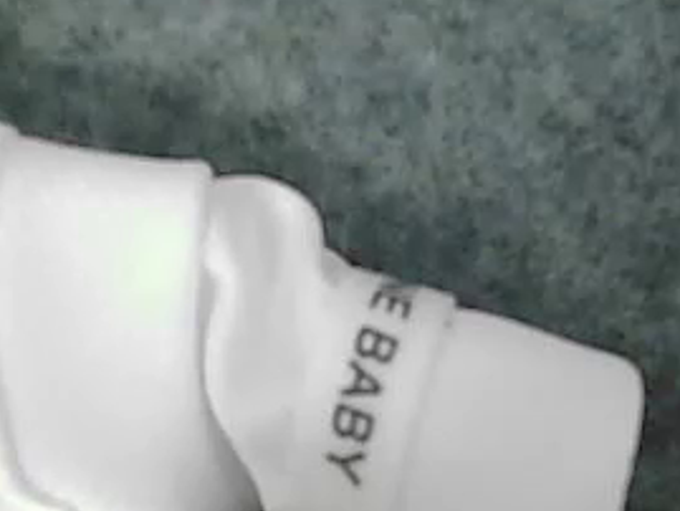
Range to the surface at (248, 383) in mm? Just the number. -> 122
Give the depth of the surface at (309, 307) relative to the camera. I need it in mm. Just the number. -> 121
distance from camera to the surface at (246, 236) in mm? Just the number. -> 123
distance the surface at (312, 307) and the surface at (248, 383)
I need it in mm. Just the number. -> 11
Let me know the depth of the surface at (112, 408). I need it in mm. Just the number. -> 128
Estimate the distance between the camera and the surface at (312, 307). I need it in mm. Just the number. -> 121
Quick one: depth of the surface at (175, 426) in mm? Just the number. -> 127
